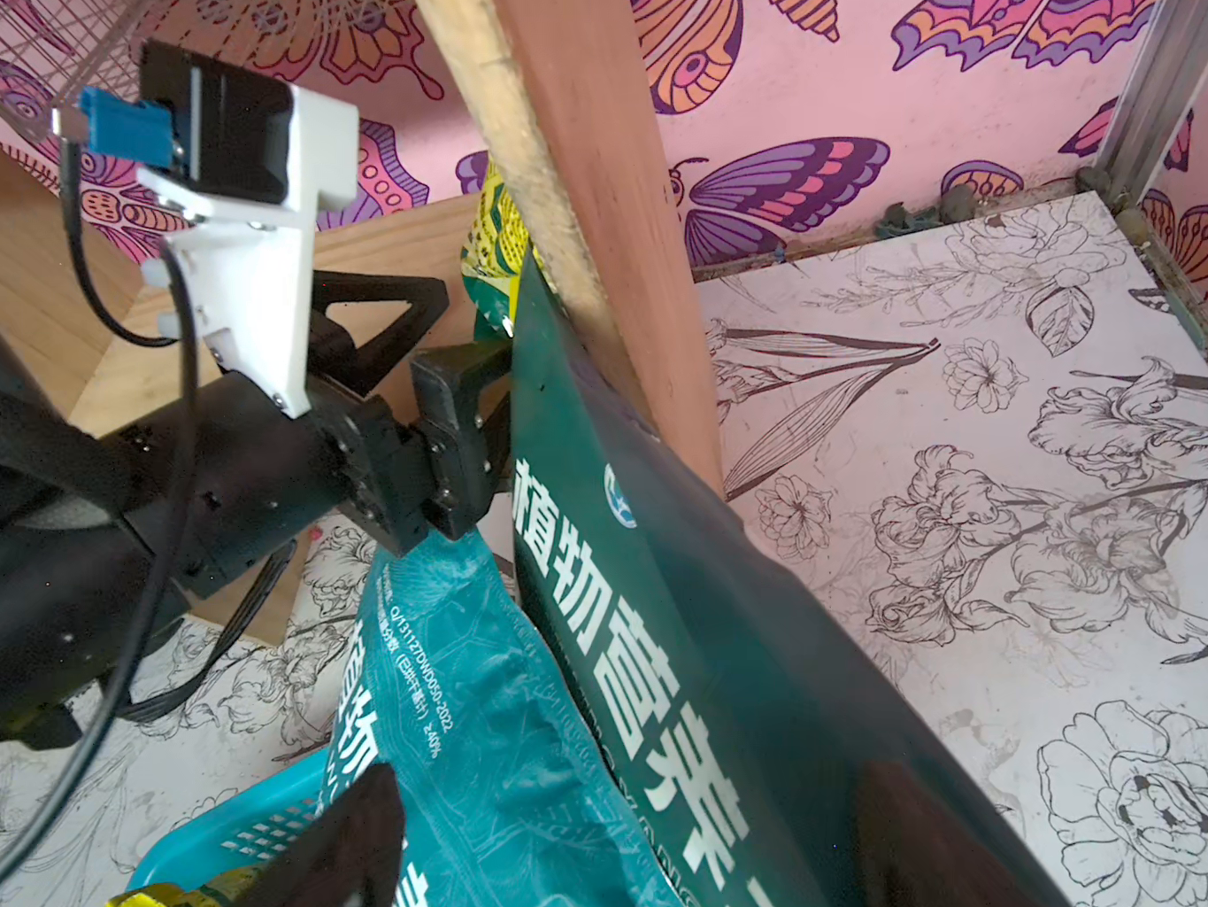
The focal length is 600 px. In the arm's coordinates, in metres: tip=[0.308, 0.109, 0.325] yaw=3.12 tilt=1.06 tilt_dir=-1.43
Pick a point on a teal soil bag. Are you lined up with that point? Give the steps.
Teal soil bag: pixel (527, 902)
Spot straight below the gripper: (783, 852)
Error right in the image ≈ -0.058 m
Error up in the image ≈ -0.017 m
Image right, in the arm's axes = (cos(yaw), sin(yaw)) = (cos(3.12), sin(3.12)) = (-1.000, 0.022)
Image up, in the arm's axes = (-sin(yaw), cos(yaw)) = (-0.022, -1.000)
Move = error right · image right + error up · image up = -0.058 · (-1.000, 0.022) + (-0.017) · (-0.022, -1.000) = (0.058, 0.016) m
New position = tip + move = (0.308, 0.109) + (0.058, 0.016) = (0.366, 0.125) m
Distance to move = √(0.058² + 0.016²) = 0.060 m
Lined up (within 0.02 m)? 0.060 ≥ 0.02, so no
